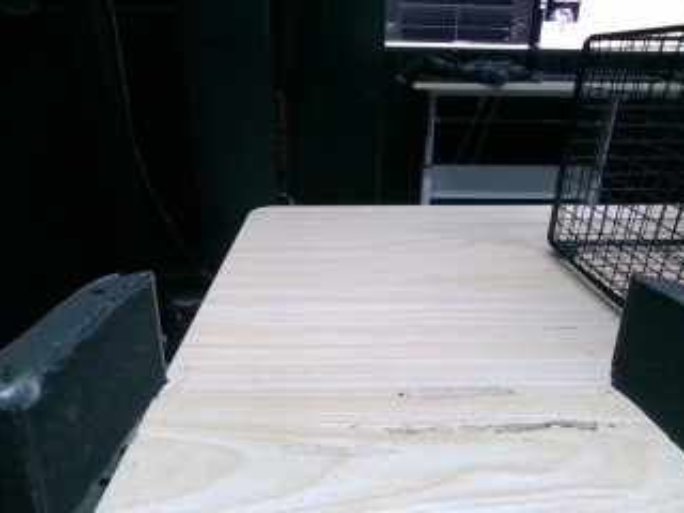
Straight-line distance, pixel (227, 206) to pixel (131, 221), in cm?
Around 32 cm, point to point.
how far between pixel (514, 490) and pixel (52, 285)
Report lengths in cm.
Around 124 cm, point to point.
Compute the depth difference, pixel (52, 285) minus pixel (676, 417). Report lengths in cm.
Estimated 107 cm.
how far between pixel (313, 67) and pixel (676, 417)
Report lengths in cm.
Around 164 cm.
